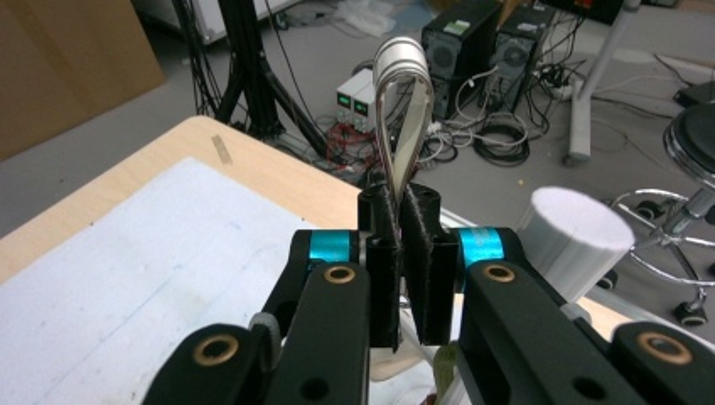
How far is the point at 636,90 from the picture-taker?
168.6cm

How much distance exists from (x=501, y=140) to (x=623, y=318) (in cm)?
120.7

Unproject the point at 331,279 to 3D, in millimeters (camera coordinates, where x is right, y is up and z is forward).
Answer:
(-5, -15, 69)

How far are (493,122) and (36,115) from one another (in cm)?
181.1

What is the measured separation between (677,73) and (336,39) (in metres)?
1.731

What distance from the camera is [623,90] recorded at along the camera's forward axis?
1.687 m

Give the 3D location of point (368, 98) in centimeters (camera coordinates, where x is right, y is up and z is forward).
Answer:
(4.4, 39.6, 140.7)

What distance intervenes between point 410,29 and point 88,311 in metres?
2.214

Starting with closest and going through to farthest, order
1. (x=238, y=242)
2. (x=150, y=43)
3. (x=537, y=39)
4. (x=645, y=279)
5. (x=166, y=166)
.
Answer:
1. (x=238, y=242)
2. (x=166, y=166)
3. (x=645, y=279)
4. (x=537, y=39)
5. (x=150, y=43)

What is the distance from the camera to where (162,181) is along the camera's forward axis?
17.23 inches

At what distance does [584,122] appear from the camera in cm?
142.5

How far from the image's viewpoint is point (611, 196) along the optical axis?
4.123 feet

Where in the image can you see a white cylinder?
[575,237]

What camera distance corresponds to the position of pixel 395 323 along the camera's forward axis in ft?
0.284

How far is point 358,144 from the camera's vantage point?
4.770ft

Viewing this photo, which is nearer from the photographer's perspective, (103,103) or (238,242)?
(238,242)

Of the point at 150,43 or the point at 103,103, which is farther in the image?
the point at 150,43

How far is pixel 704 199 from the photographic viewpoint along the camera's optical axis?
2.831 feet
